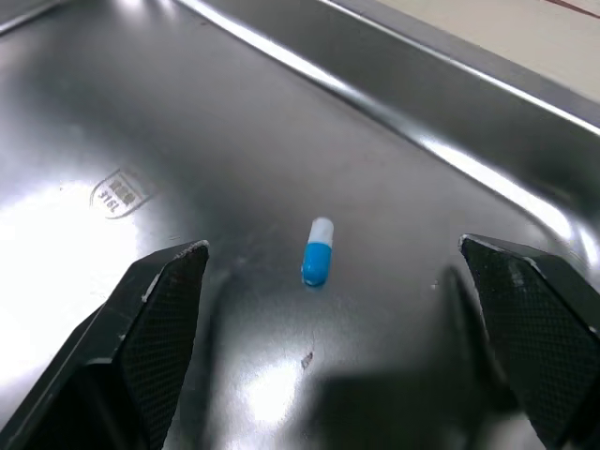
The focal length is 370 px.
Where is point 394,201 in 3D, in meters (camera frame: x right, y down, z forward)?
(0.031, -0.008, 0.120)

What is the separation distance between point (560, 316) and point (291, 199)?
0.08 metres

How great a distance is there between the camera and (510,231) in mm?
113

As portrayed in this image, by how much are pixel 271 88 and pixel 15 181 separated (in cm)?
10.2

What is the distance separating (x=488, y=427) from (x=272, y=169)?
97 mm

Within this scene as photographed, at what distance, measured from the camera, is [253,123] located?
14.1 centimetres

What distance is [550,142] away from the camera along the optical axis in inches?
4.31

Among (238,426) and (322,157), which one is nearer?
(238,426)

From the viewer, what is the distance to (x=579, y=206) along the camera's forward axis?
106mm

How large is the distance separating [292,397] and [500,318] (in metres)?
0.05

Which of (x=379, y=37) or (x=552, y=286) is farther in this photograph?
(x=379, y=37)

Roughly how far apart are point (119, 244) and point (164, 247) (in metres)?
0.01

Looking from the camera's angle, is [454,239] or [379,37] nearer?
[454,239]

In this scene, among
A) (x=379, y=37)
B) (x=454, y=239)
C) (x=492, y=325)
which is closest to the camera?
(x=492, y=325)

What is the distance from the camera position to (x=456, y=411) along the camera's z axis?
88 millimetres

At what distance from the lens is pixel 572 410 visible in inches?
2.39

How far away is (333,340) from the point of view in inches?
3.85

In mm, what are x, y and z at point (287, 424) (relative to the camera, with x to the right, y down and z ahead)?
(-3, 48, 88)

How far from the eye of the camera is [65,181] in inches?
5.13

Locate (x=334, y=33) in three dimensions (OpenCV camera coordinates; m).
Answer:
(0.013, -0.076, 0.143)

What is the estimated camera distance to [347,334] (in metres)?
0.10

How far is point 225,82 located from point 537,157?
0.12m

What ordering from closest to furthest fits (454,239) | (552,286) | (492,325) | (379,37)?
(552,286)
(492,325)
(454,239)
(379,37)
